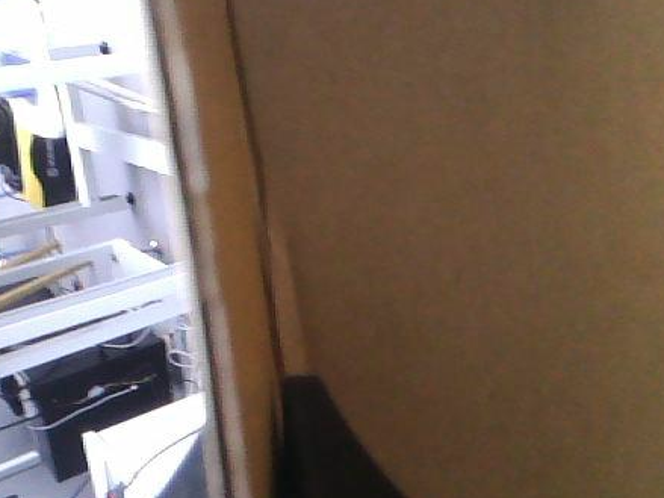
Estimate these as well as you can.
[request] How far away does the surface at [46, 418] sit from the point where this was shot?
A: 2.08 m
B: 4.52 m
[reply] A
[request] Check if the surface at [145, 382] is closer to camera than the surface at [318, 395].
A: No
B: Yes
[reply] A
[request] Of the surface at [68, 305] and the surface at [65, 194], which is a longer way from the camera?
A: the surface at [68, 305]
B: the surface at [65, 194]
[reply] B
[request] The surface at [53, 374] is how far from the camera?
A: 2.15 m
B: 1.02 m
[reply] A
